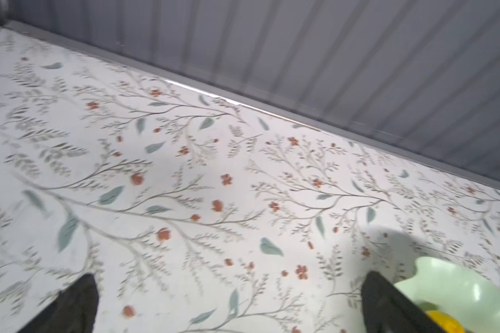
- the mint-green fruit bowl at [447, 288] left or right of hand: Right.
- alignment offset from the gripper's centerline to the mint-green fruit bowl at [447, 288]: Right by 26.0 cm, then down by 20.5 cm.
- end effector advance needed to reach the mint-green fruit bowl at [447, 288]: 14.1 cm.
